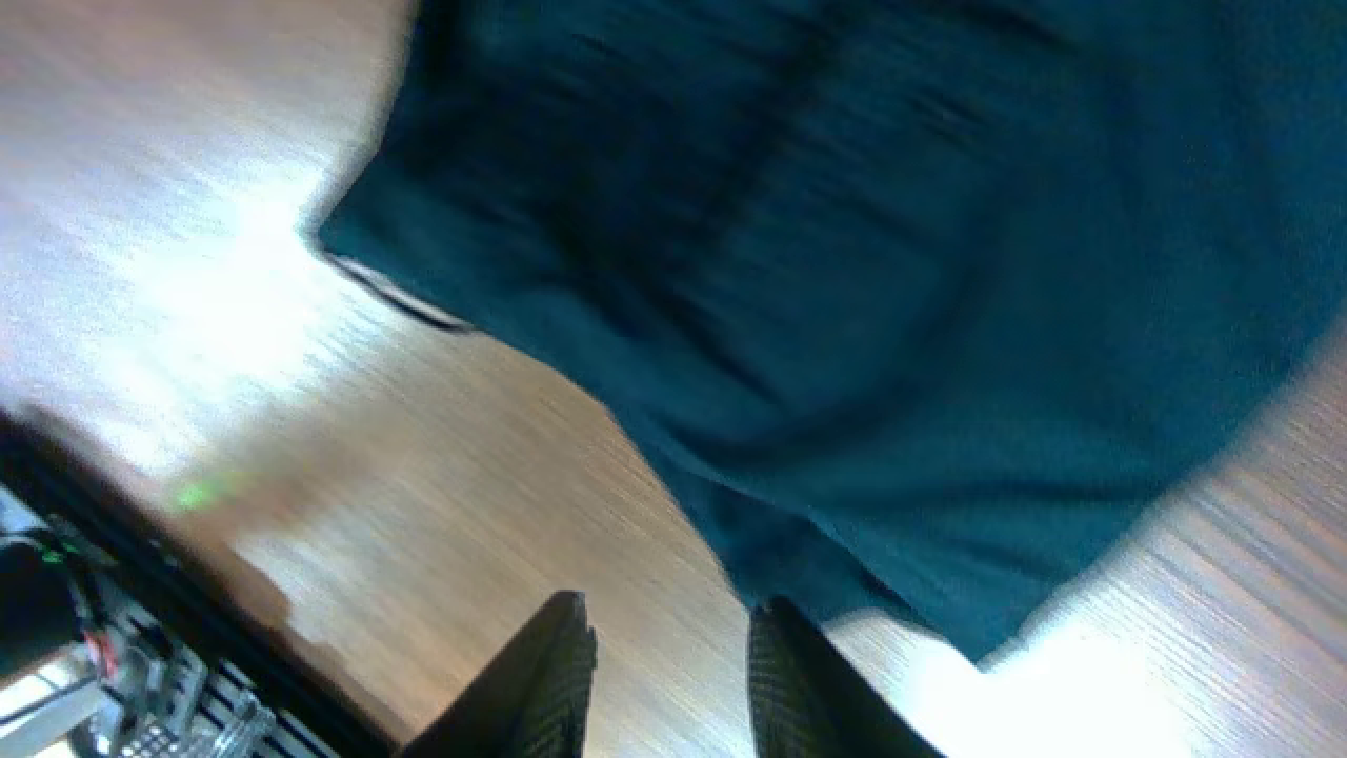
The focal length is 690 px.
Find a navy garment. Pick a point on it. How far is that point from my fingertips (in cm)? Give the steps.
Where the fingertips would meet: at (665, 627), depth: about 9.5 cm
Navy garment: at (914, 243), depth: about 21.2 cm
Ahead = object depth - fingertip depth = 21.2 - 9.5 = 11.7 cm
Right of the fingertips: about 7.7 cm
Down from the fingertips: about -7.6 cm
Total distance = sqrt(ahead^2 + right^2 + down^2) = sqrt(11.7^2 + 7.7^2 + (-7.6)^2) = 15.9 cm
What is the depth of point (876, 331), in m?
0.222
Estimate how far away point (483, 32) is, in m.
0.237
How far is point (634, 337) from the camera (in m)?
0.241
